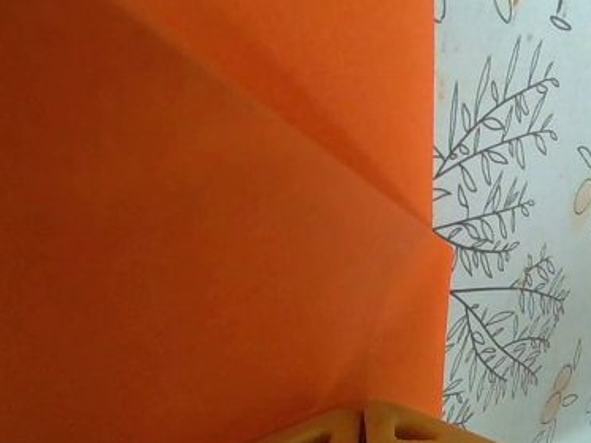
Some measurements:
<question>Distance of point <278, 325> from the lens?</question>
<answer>75 millimeters</answer>
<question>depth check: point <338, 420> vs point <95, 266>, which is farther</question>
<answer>Point <338, 420></answer>
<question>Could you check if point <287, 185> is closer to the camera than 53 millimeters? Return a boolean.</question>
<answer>False</answer>
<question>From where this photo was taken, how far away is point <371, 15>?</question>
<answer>67 millimeters</answer>
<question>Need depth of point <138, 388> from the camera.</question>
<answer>65 millimeters</answer>
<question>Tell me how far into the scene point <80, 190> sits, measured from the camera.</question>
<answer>54 millimeters</answer>
